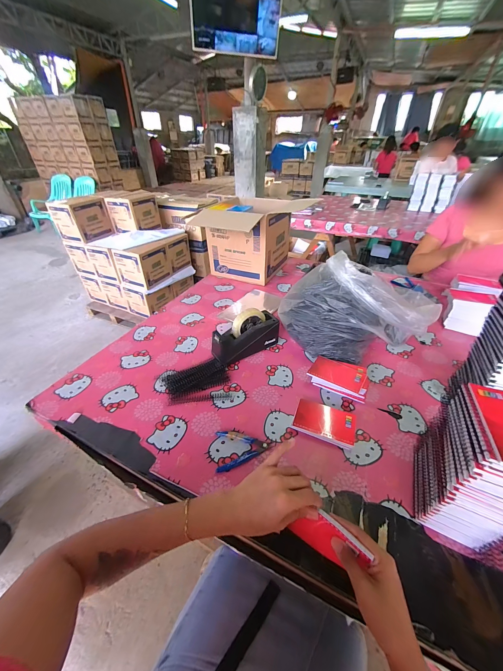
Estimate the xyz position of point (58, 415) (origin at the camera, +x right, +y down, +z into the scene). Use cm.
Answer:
(-46.7, 19.4, 61.4)

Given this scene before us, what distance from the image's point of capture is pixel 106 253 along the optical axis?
217.3cm

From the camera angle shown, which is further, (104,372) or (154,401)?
(104,372)

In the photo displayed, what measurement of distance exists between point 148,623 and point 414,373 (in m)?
1.346

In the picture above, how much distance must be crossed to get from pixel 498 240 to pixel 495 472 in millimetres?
1152

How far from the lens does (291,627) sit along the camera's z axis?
470 mm

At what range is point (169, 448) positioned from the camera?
1.789ft

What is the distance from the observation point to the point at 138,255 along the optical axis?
201.2 centimetres

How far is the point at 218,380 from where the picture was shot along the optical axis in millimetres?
687

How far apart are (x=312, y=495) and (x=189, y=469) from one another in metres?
0.261

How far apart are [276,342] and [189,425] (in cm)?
36.6

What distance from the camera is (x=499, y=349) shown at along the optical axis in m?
0.505

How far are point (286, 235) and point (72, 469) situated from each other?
5.444 feet

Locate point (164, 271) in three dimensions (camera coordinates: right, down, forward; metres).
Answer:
(-0.788, -0.580, 2.300)

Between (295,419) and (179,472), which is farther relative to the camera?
(295,419)

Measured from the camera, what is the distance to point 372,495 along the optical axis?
1.546ft

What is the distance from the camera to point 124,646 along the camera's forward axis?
0.931 m

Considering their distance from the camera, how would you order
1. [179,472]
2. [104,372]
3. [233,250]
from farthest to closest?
[233,250], [104,372], [179,472]

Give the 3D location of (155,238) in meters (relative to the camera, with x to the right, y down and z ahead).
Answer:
(-0.872, -0.884, 2.303)

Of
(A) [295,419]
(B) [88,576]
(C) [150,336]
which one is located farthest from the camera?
(C) [150,336]

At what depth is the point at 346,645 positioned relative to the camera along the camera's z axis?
1.506 feet

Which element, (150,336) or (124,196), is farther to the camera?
(124,196)

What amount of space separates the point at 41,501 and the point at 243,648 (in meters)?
1.402
